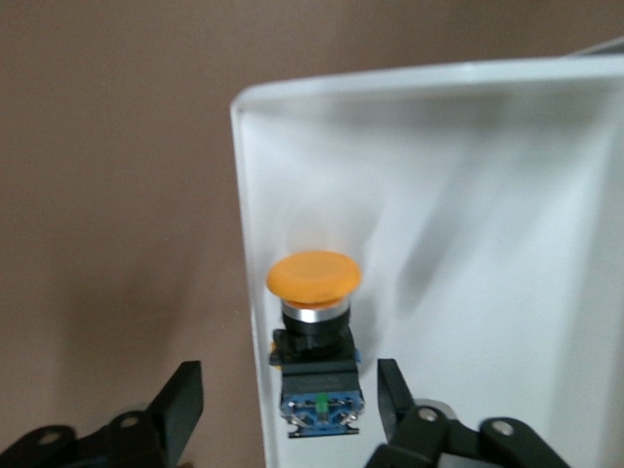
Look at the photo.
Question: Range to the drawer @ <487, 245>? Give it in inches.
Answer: Around 7.7 inches

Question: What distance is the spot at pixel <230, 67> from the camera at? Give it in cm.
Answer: Around 34.6 centimeters

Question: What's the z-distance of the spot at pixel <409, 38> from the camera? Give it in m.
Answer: Around 0.342 meters

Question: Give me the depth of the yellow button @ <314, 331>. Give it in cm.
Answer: Around 16.2 centimeters

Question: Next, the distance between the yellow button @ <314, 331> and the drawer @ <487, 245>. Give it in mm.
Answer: Around 102 millimeters

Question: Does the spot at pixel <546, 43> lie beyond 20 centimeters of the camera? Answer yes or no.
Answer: Yes

